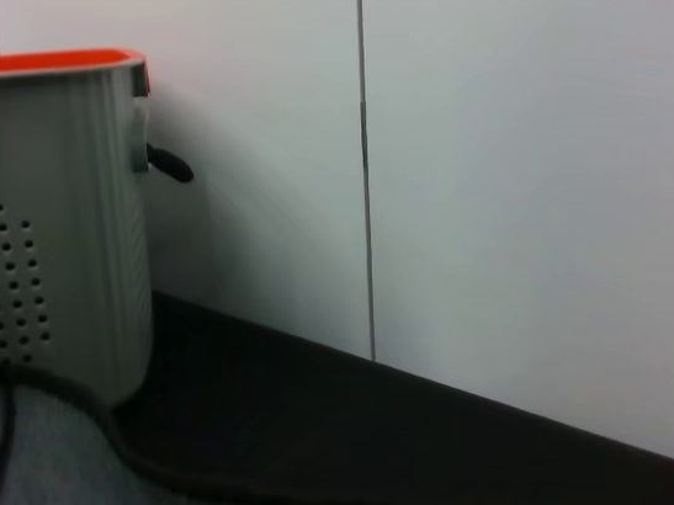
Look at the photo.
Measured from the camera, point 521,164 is 41.4 centimeters away.
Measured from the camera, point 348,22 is 45.8 centimeters away.
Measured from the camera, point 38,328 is 41.0 centimeters away.
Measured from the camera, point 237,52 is 52.2 centimeters away.
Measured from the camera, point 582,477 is 39.4 centimeters away.
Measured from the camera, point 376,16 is 44.3 centimeters away.
